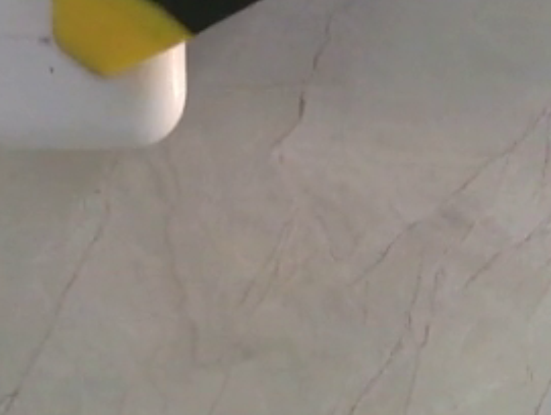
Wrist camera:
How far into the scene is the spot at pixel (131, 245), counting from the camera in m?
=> 0.238 m
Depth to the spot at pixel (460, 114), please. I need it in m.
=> 0.269 m
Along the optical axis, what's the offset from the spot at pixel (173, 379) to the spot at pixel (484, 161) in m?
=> 0.041 m
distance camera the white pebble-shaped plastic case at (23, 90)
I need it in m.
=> 0.190 m
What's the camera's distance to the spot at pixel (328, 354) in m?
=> 0.222 m
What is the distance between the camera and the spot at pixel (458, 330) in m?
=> 0.228 m
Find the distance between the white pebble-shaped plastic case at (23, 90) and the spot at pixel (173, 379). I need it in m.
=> 0.085 m
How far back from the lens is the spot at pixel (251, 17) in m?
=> 0.291 m
